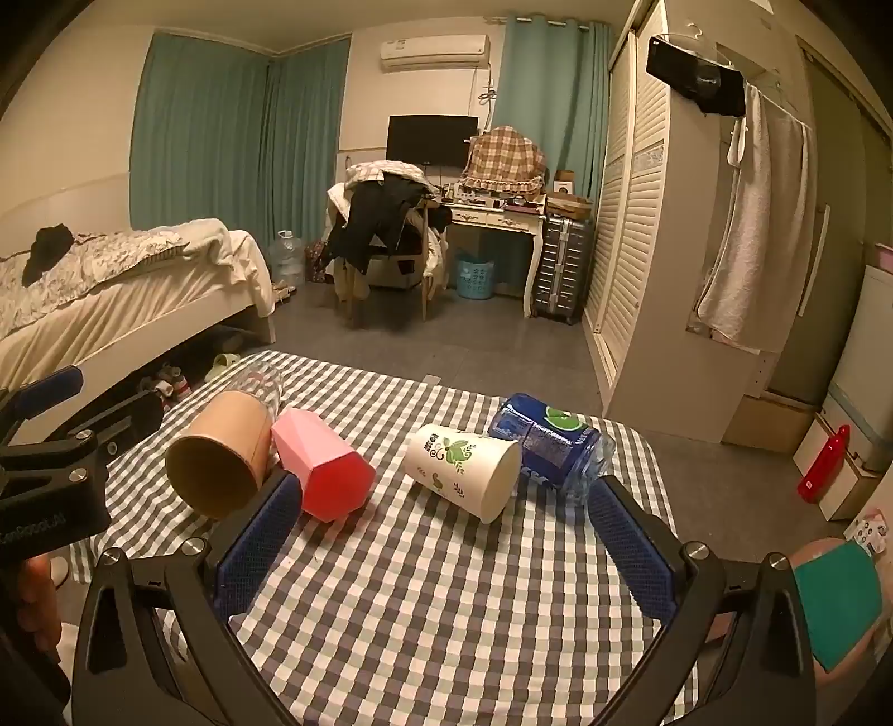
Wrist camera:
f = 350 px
Input: To have a horizontal scan of the image reach the blue bottle at column 565, row 454 before the brown paper cup at column 215, row 464, should it begin at the left or right edge? Answer in JSON.
Output: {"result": "right"}
Input: To list the pink cup at column 336, row 477 after the white printed cup at column 473, row 469 when naming things across the image from one edge to the other, which edge, left or right, do you begin at? Answer in JSON.
Output: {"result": "right"}
Input: Would tapping the brown paper cup at column 215, row 464 from the left move it closer to the middle of the image? Answer in JSON.
Output: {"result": "yes"}
Input: Would it be wrong to deny that the blue bottle at column 565, row 454 is to the right of the pink cup at column 336, row 477, from the camera's perspective? Answer in JSON.
Output: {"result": "yes"}
